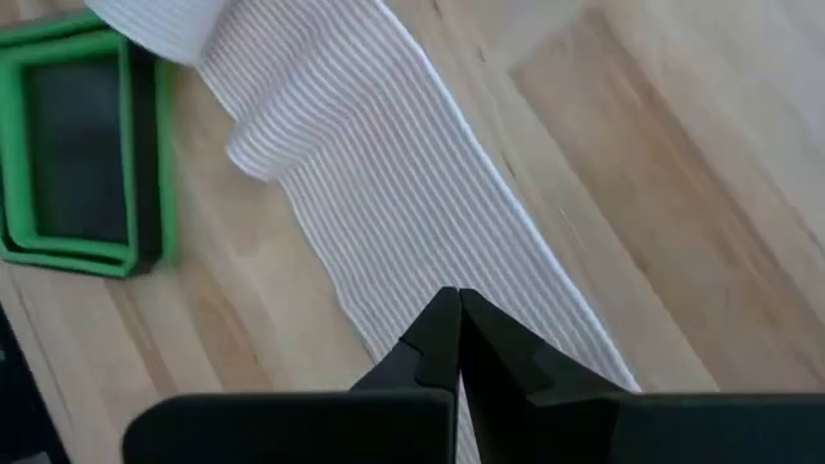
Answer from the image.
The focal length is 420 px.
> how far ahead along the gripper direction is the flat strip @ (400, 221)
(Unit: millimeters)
Roughly 47 millimeters.
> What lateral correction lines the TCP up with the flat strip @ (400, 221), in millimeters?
Probably 17 millimeters left.
